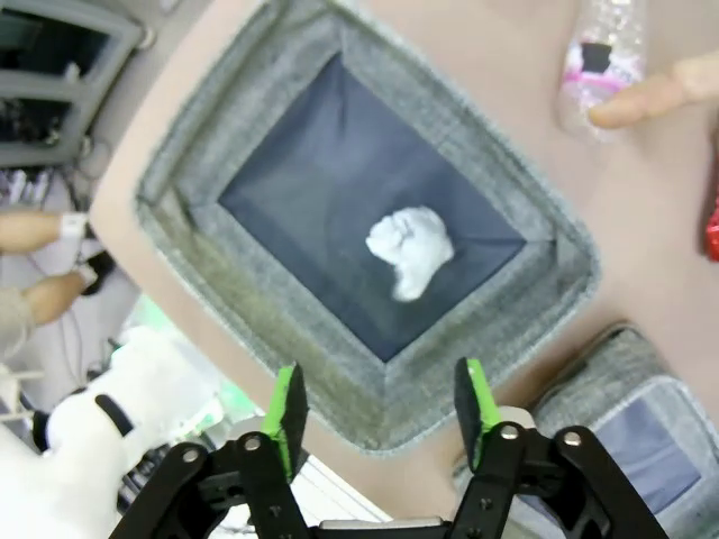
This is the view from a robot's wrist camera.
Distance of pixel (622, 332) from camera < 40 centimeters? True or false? true
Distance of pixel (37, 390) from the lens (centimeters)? 178 centimeters
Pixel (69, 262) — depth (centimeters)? 150 centimeters
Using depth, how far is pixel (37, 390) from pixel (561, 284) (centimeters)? 256 centimeters
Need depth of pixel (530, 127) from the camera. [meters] 0.28 meters
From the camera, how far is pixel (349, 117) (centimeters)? 30 centimeters
